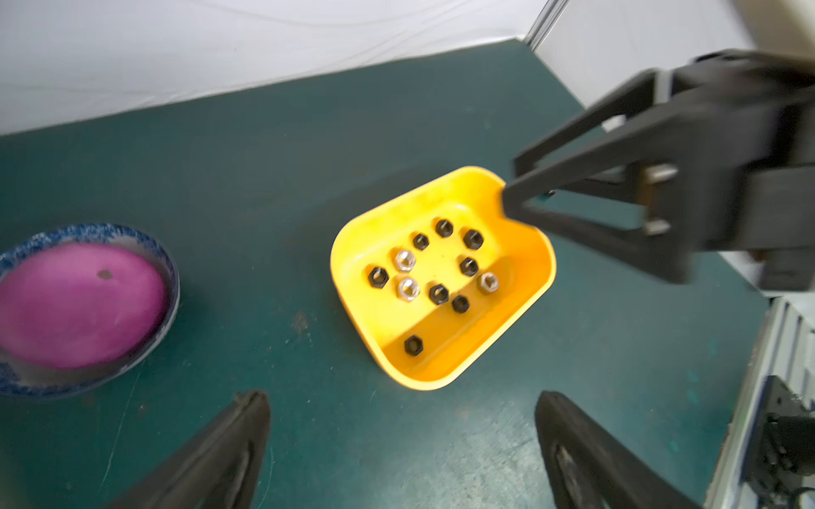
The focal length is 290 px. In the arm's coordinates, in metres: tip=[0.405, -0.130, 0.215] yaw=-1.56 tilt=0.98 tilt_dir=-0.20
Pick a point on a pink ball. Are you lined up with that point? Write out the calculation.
Pink ball: at (83, 297)
Where the gripper would land if lowered vertically: (340, 406)
Offset right in the image ~ -0.174 m
Offset up in the image ~ 0.058 m
Image right, in the arm's axes = (cos(yaw), sin(yaw)) = (cos(-1.56), sin(-1.56)) = (0.011, -1.000)
Image up, in the arm's axes = (-sin(yaw), cos(yaw)) = (1.000, 0.011)
Move = offset right * image right + offset up * image up = -0.174 * (0.011, -1.000) + 0.058 * (1.000, 0.011) = (0.056, 0.175) m
Goal = tip + move = (0.405, -0.130) + (0.056, 0.175) = (0.461, 0.045) m
Length of the move = sqrt(0.056**2 + 0.175**2) = 0.184 m
Lined up (within 0.02 m)? 0.184 >= 0.02, so no
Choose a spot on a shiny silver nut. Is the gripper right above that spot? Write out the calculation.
Shiny silver nut: at (408, 287)
Where the gripper would land if lowered vertically: (340, 406)
Offset right in the image ~ 0.066 m
Offset up in the image ~ 0.114 m
Image right, in the arm's axes = (cos(yaw), sin(yaw)) = (cos(-1.56), sin(-1.56)) = (0.011, -1.000)
Image up, in the arm's axes = (-sin(yaw), cos(yaw)) = (1.000, 0.011)
Move = offset right * image right + offset up * image up = 0.066 * (0.011, -1.000) + 0.114 * (1.000, 0.011) = (0.115, -0.065) m
Goal = tip + move = (0.405, -0.130) + (0.115, -0.065) = (0.520, -0.195) m
Length of the move = sqrt(0.115**2 + (-0.065)**2) = 0.132 m
Lined up (within 0.02 m)? 0.132 >= 0.02, so no
